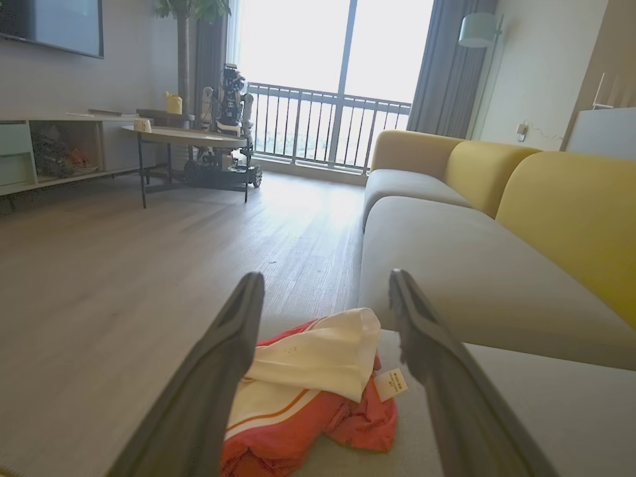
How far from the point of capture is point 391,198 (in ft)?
5.284

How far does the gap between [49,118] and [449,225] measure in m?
2.123

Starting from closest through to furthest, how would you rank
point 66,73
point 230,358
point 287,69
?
point 230,358 < point 66,73 < point 287,69

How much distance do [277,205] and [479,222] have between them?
163.9 centimetres

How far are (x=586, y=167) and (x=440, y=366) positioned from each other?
4.374 feet

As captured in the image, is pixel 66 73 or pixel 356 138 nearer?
pixel 66 73

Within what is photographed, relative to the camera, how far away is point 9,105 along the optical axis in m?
1.848

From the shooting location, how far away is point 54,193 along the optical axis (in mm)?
2198

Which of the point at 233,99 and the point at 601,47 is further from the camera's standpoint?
the point at 233,99

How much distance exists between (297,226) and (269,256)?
56.1 cm

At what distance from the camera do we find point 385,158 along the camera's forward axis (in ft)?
9.644

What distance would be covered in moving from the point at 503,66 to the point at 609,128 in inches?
67.65

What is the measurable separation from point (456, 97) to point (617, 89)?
2.061 metres

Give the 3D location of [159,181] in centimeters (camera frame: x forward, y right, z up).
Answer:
(276.3, -133.7, 47.8)

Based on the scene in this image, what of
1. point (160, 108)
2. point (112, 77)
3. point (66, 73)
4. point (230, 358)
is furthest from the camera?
point (160, 108)

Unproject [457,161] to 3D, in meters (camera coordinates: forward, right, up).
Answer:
(2.443, 1.053, 0.578)

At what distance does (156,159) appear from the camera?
282.1 cm

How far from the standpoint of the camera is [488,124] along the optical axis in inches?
112.73

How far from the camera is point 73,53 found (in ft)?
7.041

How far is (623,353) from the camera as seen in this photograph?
62.3 cm

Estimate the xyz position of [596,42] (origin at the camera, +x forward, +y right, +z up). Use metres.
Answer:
(1.535, 1.371, 0.968)

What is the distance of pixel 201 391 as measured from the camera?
6.3 centimetres
